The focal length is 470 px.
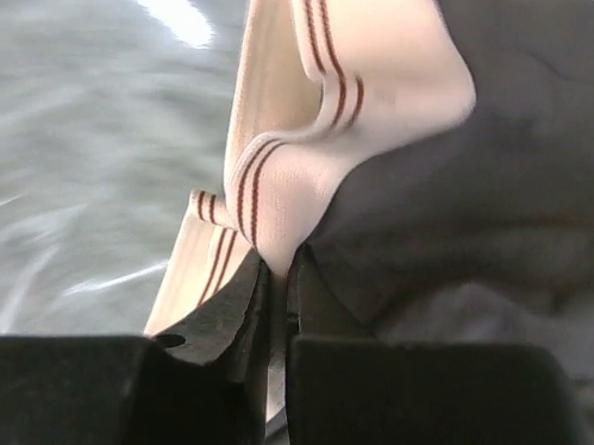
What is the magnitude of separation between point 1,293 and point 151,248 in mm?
85

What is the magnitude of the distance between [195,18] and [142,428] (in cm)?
14.3

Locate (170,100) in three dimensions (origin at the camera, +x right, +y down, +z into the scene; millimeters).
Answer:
(-45, -43, 164)

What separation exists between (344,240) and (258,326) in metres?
0.09

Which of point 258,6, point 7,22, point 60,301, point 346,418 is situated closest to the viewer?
point 346,418

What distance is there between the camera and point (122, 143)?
0.17m

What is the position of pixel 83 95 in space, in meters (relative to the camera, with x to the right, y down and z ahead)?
(-0.077, -0.046, 0.167)

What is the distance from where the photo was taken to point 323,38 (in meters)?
0.11

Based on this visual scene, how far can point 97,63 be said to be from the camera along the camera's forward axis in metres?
0.16

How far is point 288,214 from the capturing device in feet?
0.42

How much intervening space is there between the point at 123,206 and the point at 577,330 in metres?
0.19

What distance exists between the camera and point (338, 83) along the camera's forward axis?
0.363 feet

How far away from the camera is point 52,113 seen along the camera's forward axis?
172 millimetres

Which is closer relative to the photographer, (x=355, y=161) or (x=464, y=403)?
(x=464, y=403)

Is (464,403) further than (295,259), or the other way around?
(295,259)

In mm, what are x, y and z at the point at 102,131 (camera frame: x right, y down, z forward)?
(-73, -34, 174)

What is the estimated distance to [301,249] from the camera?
13.6 cm

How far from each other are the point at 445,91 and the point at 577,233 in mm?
91

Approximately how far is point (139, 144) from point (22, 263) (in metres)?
0.09

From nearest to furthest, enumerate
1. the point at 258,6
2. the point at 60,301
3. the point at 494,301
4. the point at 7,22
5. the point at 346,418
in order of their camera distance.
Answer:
the point at 346,418 < the point at 258,6 < the point at 7,22 < the point at 494,301 < the point at 60,301

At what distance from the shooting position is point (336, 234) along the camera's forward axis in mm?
163

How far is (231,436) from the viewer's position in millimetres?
65
